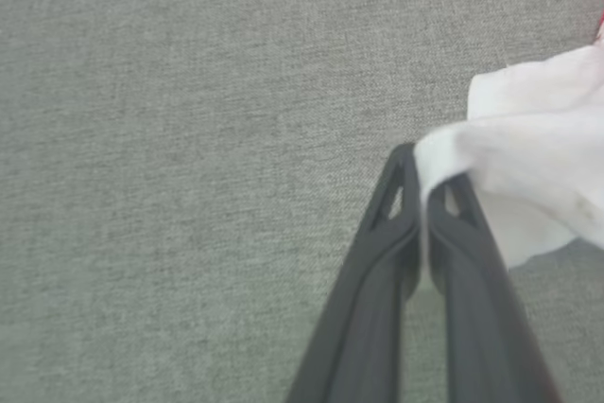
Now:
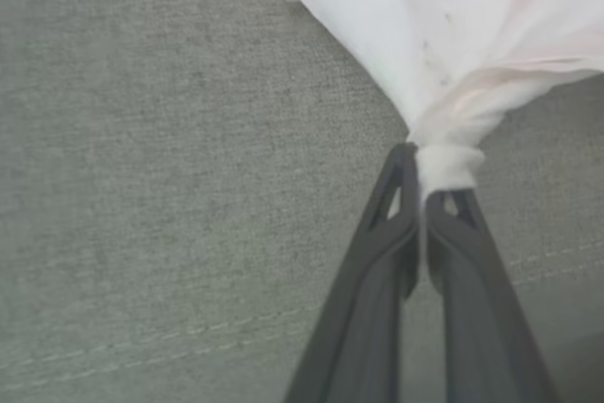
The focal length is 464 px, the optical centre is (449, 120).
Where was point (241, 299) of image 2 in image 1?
out of view
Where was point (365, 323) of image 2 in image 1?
on the gripper
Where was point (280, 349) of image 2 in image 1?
out of view
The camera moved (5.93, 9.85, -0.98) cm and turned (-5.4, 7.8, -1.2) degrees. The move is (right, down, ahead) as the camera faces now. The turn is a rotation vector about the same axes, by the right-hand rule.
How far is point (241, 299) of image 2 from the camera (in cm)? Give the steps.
Match in image 1: out of view, so can't triangulate
Estimated depth ≈ 13.3 cm
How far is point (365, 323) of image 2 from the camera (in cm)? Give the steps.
Match in image 1: it moves with the camera, so can't triangulate
Estimated depth ≈ 6.4 cm
